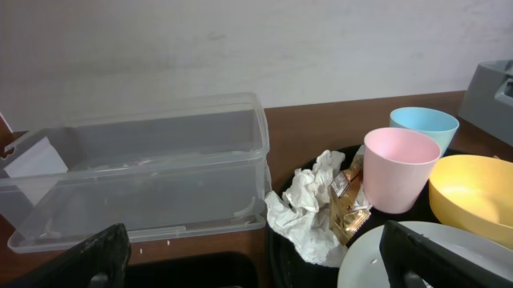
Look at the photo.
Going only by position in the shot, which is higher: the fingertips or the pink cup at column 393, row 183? the pink cup at column 393, row 183
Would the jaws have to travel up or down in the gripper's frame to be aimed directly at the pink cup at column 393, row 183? down
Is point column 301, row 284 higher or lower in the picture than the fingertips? lower
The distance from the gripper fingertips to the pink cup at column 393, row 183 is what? roughly 0.242 meters
